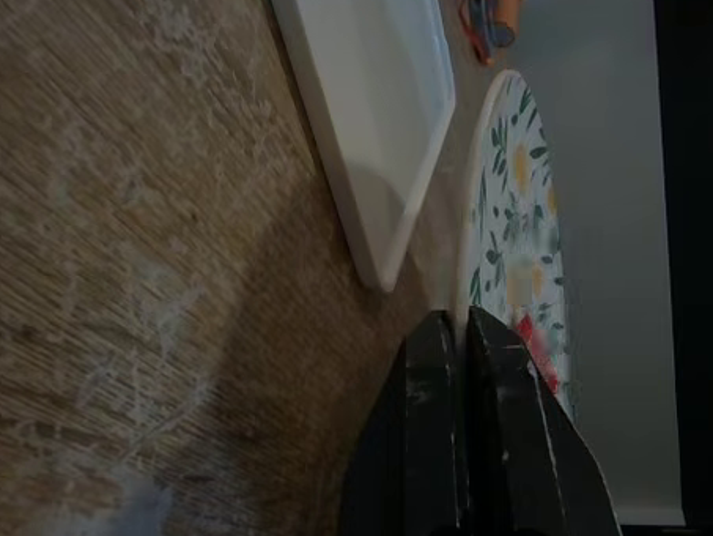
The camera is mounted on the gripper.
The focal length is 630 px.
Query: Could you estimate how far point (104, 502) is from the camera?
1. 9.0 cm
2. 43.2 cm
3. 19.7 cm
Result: 1.
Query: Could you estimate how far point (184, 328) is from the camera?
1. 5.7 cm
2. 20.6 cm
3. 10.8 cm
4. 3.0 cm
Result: 3.
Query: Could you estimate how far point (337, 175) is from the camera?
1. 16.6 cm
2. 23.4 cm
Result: 1.
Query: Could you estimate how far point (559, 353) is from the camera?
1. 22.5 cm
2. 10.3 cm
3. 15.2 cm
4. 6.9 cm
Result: 1.
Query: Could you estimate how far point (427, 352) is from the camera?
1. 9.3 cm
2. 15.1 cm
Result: 1.
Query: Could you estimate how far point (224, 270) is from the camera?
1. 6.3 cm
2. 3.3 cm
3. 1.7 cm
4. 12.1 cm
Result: 4.
